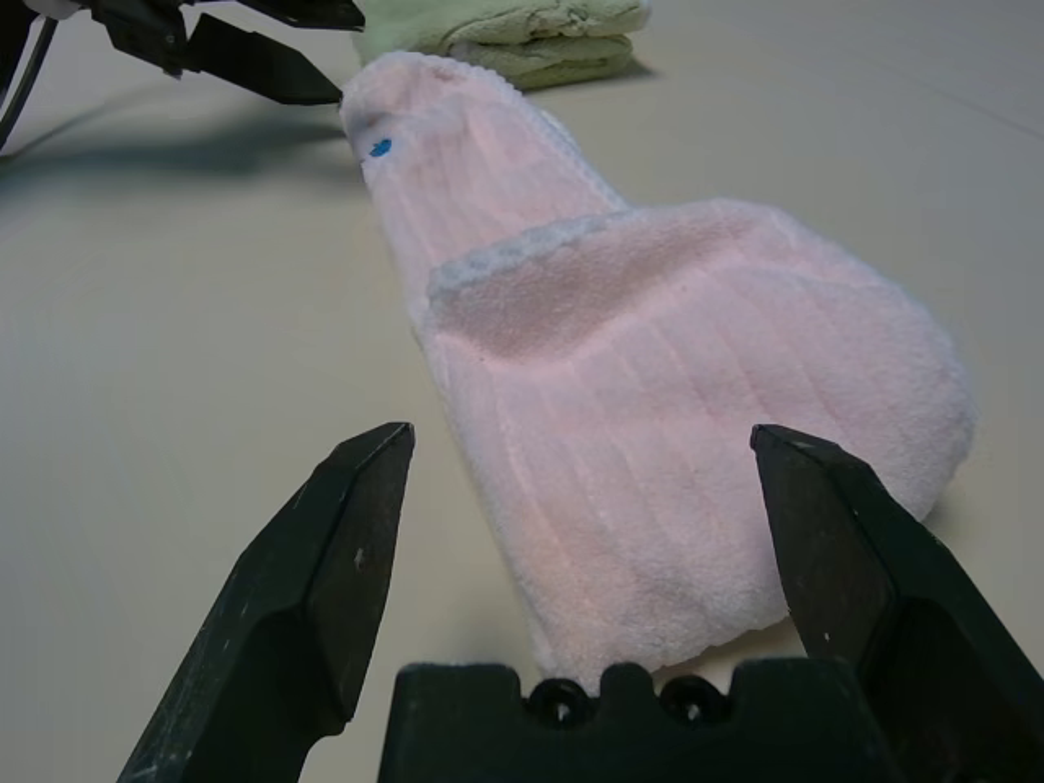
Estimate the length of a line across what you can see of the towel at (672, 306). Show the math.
Real size: about 13.1 cm
Edge pixels: (443, 392), (836, 246)
Apparent size = sqrt((836 - 443)^2 + (392 - 246)^2) = 419 px
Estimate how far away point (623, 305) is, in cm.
21.6
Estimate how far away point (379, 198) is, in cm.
29.5
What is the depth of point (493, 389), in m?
0.202
